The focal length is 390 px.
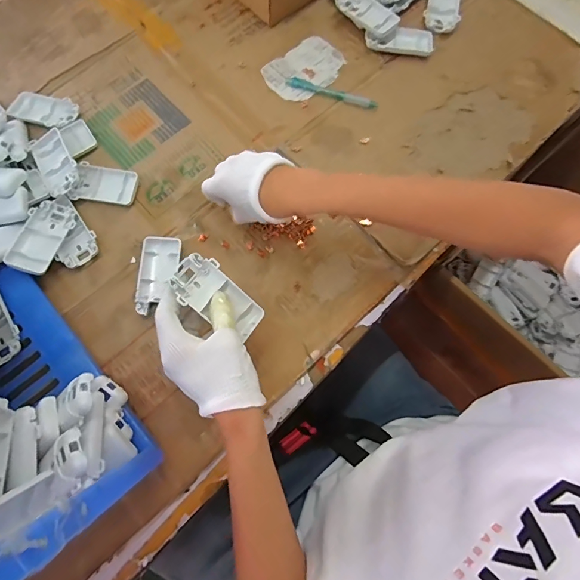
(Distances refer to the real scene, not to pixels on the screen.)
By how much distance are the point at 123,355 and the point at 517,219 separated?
1.376ft

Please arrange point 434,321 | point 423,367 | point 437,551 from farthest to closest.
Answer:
point 423,367
point 434,321
point 437,551

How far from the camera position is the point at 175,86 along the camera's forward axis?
52.7cm

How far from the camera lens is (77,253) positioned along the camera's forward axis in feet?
1.504

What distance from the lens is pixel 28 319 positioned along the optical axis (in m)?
0.417

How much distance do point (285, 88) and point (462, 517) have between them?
520 mm

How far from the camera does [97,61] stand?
0.526 metres

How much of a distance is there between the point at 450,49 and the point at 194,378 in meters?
0.584

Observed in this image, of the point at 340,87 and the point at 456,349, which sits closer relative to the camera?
the point at 340,87

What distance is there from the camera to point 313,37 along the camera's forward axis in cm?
56.0

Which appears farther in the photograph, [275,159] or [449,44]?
[449,44]

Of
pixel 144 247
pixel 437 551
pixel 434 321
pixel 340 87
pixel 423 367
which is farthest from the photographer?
pixel 423 367

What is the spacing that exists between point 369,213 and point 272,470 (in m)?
0.261

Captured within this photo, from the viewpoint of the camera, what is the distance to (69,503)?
216 millimetres

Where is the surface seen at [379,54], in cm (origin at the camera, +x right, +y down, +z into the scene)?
(12.9, -34.4, 56.3)

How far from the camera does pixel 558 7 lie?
584 millimetres

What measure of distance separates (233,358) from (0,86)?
53.5cm

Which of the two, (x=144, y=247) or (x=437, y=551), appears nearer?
(x=437, y=551)

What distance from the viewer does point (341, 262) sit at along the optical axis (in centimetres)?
48.4

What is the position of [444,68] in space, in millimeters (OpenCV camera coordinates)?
(221, -320, 565)

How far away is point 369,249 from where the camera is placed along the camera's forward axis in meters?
0.489

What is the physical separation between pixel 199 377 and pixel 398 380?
15.04 inches

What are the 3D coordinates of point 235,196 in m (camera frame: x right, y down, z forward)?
(-0.060, -0.102, 0.415)
